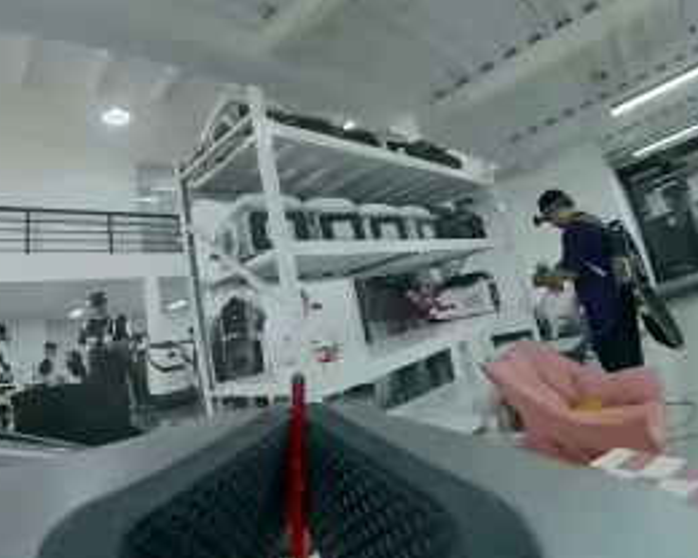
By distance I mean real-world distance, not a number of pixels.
Question: Distance, the spot at (x=581, y=197) to the spot at (x=167, y=272)?
Answer: Roughly 7.18 m in a straight line.

Question: How far into the scene is the spot at (x=167, y=272), counting from the camera?
Answer: I'd say 7.28 m.

Question: Please report the distance between the lens and the spot at (x=159, y=124).
Answer: Close to 6.49 m.

Question: In this picture, how far from the camera is the spot at (x=581, y=197)?
Answer: I'd say 5.59 m.

Question: Give me the range from the camera to the spot at (x=565, y=114).
Answer: Roughly 4.67 m.

